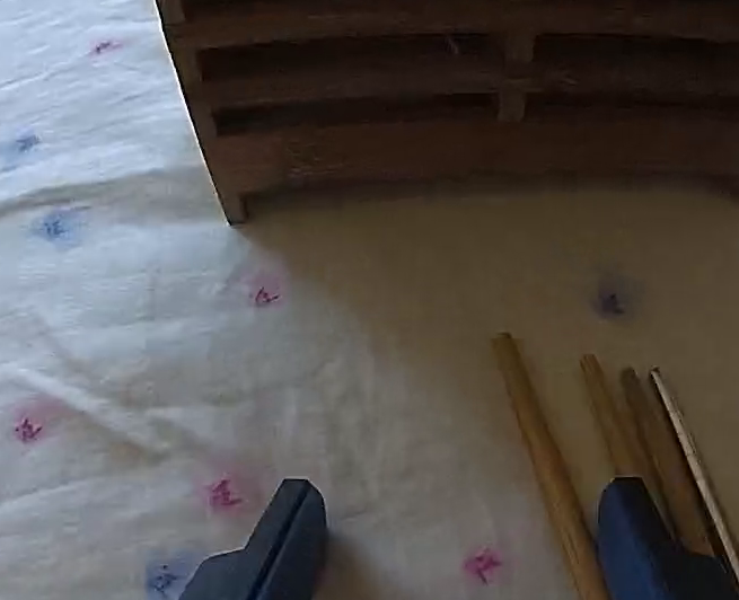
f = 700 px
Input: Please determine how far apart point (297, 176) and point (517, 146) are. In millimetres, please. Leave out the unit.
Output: 51
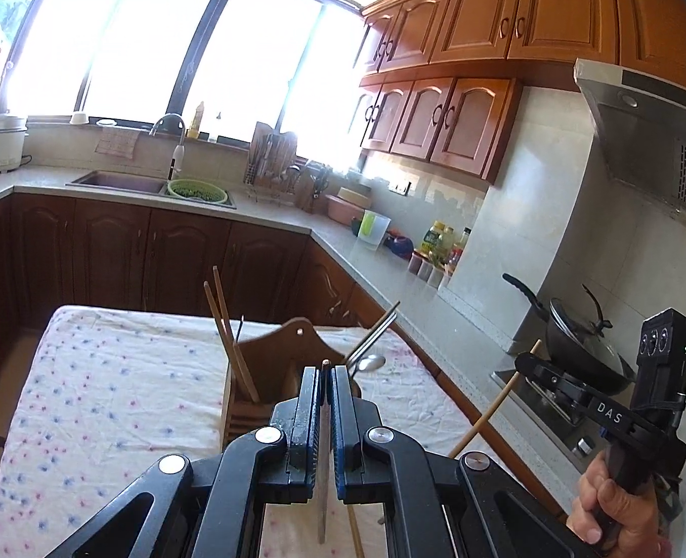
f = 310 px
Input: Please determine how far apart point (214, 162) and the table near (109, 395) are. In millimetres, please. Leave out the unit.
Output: 1546
